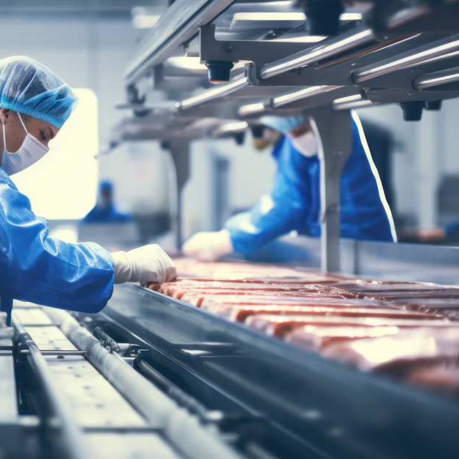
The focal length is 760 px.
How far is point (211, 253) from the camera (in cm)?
252.3
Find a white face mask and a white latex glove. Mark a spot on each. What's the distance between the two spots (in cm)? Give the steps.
White face mask: at (23, 153), depth ≈ 176.2 cm
White latex glove: at (143, 265), depth ≈ 171.3 cm
Offset across the image ≈ 38.2 cm
Depth offset = 176.2 - 171.3 = 4.9 cm
Straight-line distance = √(offset across the image² + depth offset²) = √(38.2² + 4.9²) = 38.5 cm
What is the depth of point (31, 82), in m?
1.688
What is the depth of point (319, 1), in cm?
123.9
